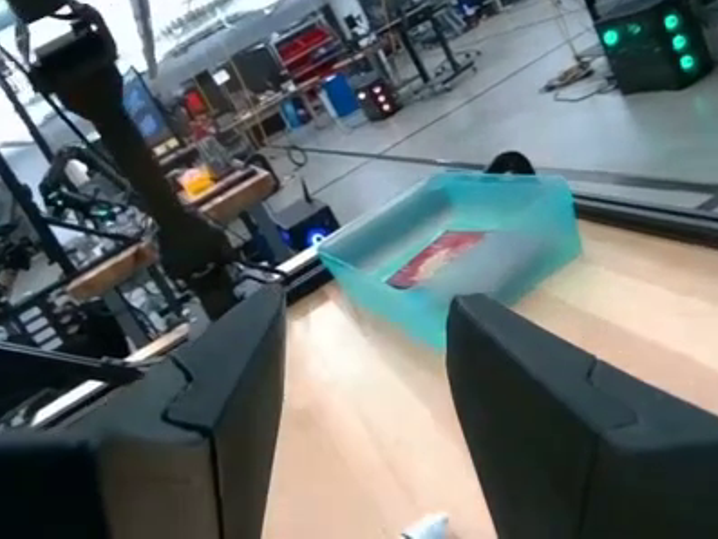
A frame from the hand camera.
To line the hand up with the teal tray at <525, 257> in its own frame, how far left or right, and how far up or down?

Go 16.8 cm right and 16.0 cm down.

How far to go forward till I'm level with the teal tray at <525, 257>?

Roughly 36.2 cm ahead of the tips.

